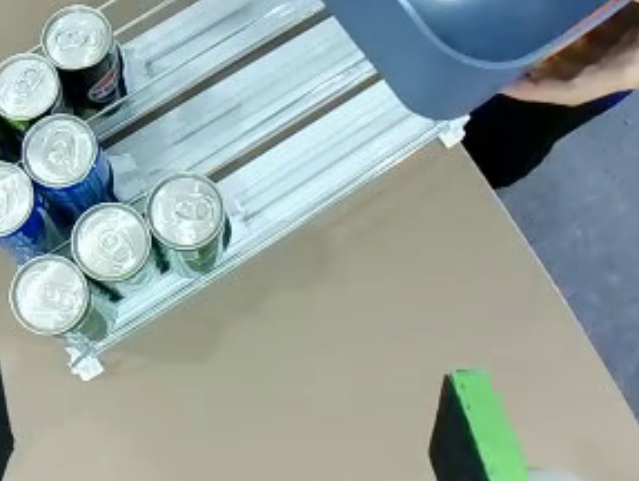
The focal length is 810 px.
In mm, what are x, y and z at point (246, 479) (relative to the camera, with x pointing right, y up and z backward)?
(-55, -192, -623)

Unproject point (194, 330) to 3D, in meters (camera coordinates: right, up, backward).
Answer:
(-0.099, -0.073, -0.640)

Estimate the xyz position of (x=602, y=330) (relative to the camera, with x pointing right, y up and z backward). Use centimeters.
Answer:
(59.9, -19.6, -162.8)

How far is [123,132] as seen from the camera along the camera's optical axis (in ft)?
2.155

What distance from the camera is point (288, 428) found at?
634 mm

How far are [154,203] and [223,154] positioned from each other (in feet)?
0.516

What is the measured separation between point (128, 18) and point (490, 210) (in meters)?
0.361

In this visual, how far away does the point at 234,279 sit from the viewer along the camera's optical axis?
2.136 ft

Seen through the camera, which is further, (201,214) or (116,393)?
(116,393)

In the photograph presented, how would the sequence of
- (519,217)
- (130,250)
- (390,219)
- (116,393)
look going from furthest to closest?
(519,217) > (390,219) > (116,393) > (130,250)

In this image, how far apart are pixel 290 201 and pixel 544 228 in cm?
111.0

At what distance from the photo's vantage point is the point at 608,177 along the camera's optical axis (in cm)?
169.4

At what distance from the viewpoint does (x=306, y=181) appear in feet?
2.187

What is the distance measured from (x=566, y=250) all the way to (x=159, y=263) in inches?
49.30

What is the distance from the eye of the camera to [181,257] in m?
0.538

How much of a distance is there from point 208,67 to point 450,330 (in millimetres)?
303

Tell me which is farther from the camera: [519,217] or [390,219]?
[519,217]

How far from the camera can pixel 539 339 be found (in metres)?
0.672

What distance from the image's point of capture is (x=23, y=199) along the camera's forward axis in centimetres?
50.1

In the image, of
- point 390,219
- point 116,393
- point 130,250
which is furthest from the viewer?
point 390,219

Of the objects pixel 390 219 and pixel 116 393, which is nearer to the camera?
pixel 116 393

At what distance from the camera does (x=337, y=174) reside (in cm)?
67.1

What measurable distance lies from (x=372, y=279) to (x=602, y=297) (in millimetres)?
1129
